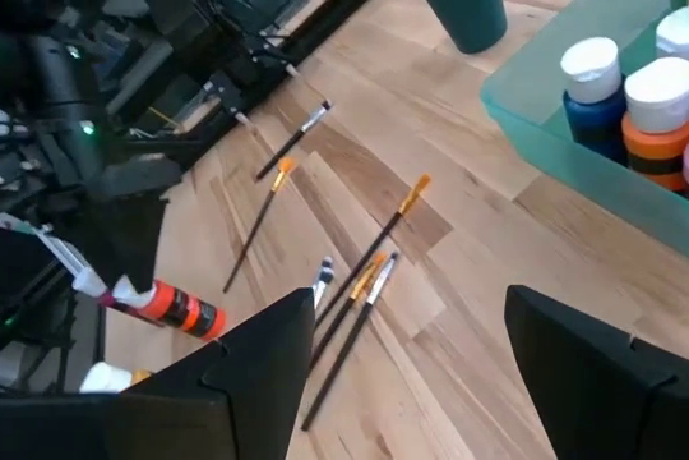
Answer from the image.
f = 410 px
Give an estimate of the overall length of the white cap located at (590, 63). ~0.034 m
